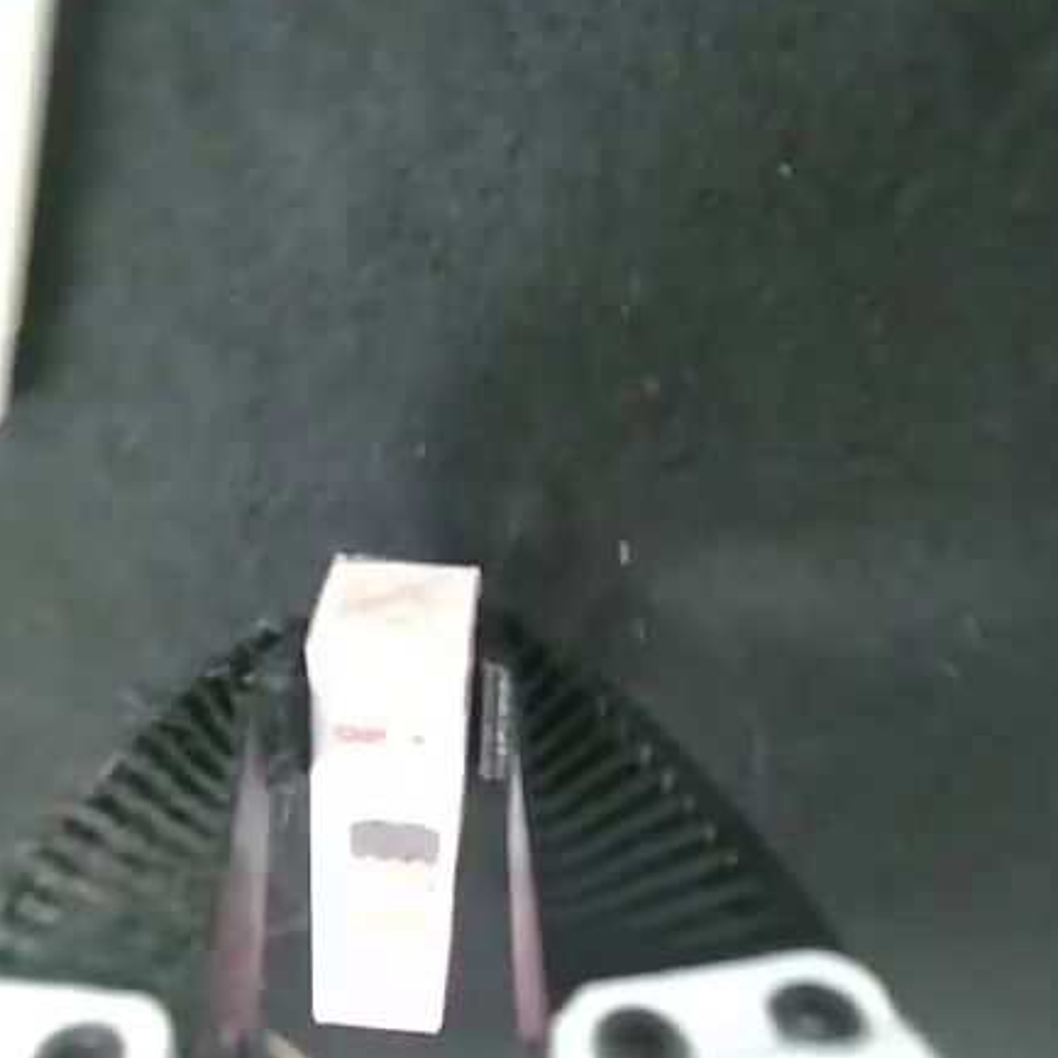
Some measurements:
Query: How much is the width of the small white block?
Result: 0.7 in
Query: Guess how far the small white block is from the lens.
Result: 5.0 in
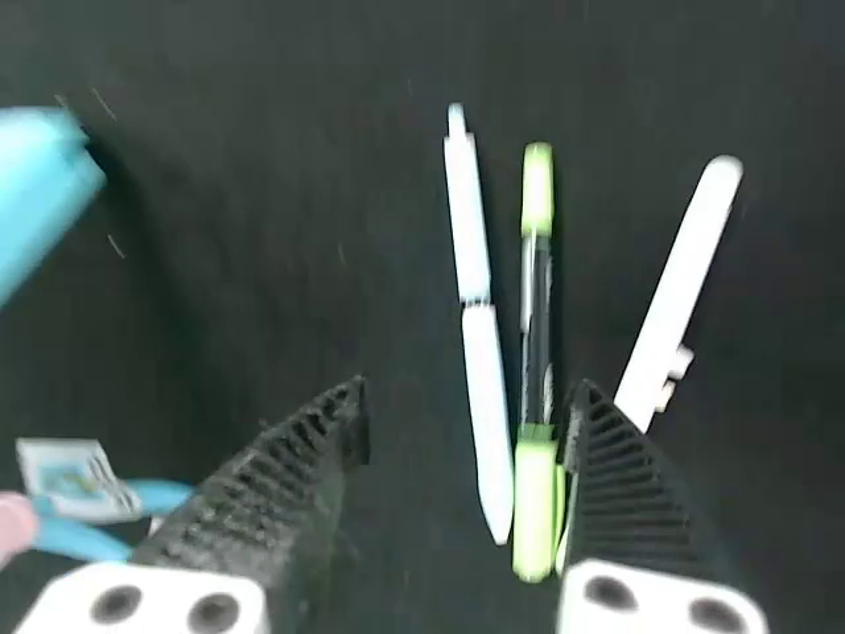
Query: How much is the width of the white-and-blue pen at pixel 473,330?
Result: 0.5 in
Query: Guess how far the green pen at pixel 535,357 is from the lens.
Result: 7.7 in
